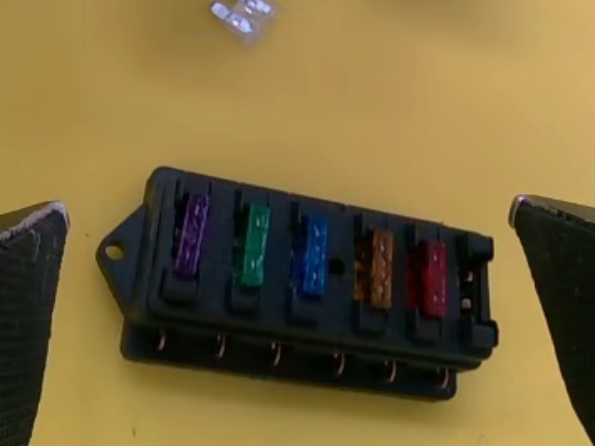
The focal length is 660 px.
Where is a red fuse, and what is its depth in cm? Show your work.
Location: (431, 250)
Edge pixels: (433, 242), (433, 316)
Apparent size = 316 - 242 = 74 px
Real size ≈ 2.1 cm
Depth = focal length · real size / apparent size = 660 · 2.1 / 74 = 18.7 cm
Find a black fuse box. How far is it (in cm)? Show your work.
Location: (230, 275)
Edge pixels: (286, 378), (310, 199)
Apparent size = √((310 - 286)² + (378 - 199)²) = 181 px
Real size ≈ 4.9 cm
Depth = focal length · real size / apparent size = 660 · 4.9 / 181 = 17.9 cm
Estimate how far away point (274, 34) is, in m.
0.23
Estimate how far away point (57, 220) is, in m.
0.10
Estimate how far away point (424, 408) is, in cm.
19.8
